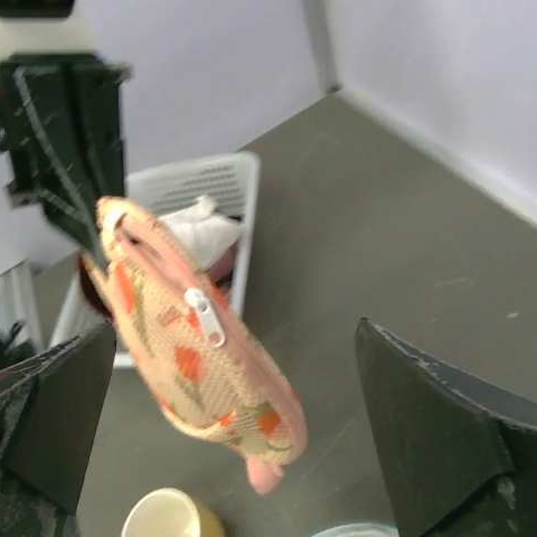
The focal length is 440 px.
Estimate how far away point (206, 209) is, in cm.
66.6
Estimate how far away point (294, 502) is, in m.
0.48
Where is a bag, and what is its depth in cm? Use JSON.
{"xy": [215, 380], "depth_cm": 20.5}
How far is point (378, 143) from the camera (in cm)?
76.2
